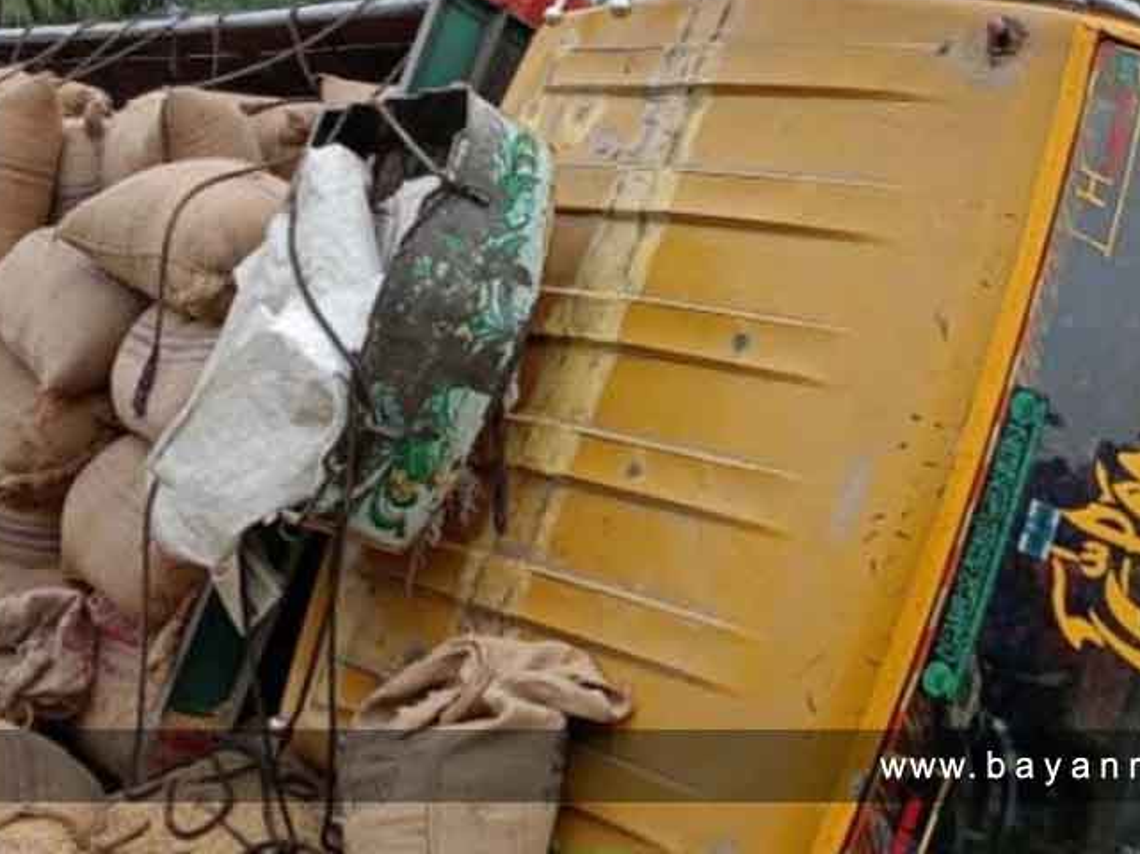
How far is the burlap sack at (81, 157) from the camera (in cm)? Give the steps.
Opposite edges: (108, 110), (58, 218)
True size ≈ 29.7 cm
Size in pixels = sqrt((108 - 58)^2 + (218 - 110)^2) = 119 px
Focal length ≈ 1600 px
Distance = focal length * true size / size in pixels = 1600 * 29.7 / 119 = 399.3 cm
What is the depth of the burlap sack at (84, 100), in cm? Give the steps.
Opposite edges: (58, 98), (112, 99)
True size ≈ 15.0 cm
Size in pixels = sqrt((112 - 58)^2 + (99 - 98)^2) = 54 px
Distance = focal length * true size / size in pixels = 1600 * 15.0 / 54 = 444.4 cm
